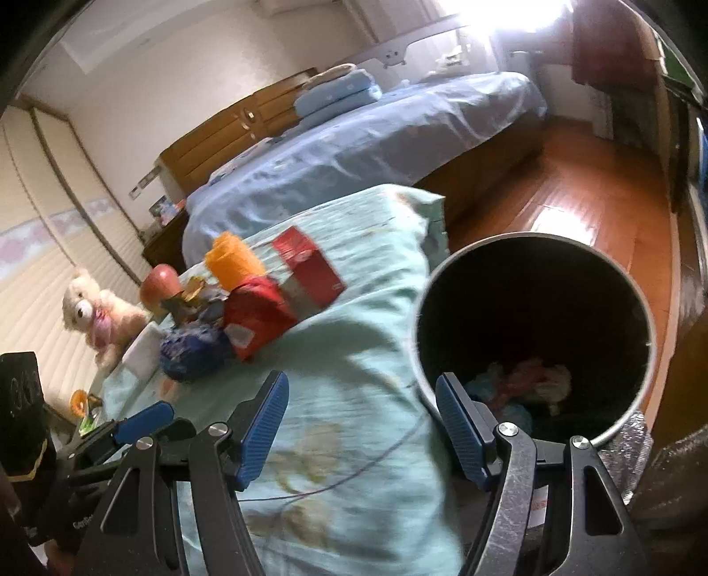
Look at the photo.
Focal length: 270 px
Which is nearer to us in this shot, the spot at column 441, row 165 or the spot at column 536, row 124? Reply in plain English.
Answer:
Of the spot at column 441, row 165 and the spot at column 536, row 124, the lower depth value goes to the spot at column 441, row 165.
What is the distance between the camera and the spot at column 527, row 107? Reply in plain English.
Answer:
In this image, the depth of the spot at column 527, row 107 is roughly 0.904 m.
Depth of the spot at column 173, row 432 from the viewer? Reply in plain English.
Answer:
The camera depth at the spot at column 173, row 432 is 0.124 m.
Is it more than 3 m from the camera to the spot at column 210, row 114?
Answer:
No.
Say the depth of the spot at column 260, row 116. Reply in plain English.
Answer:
The spot at column 260, row 116 sits 2.003 m from the camera.
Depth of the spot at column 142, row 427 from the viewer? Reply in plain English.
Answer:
The spot at column 142, row 427 lies at roughly 0.148 m from the camera.
